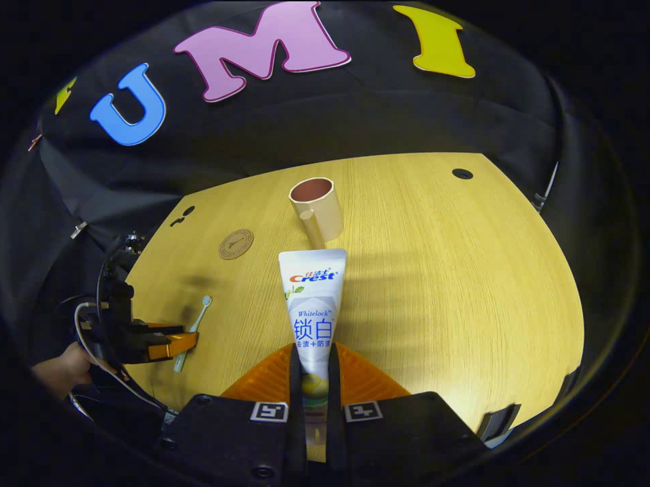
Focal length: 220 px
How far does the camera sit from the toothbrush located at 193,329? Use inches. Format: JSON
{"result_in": 12}
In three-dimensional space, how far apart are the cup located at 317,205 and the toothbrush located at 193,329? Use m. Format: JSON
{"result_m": 0.33}
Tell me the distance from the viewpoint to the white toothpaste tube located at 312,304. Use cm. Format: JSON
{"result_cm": 13}
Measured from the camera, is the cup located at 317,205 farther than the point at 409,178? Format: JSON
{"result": false}
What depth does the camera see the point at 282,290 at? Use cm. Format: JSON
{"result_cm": 34}
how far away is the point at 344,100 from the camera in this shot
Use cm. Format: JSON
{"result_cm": 41}
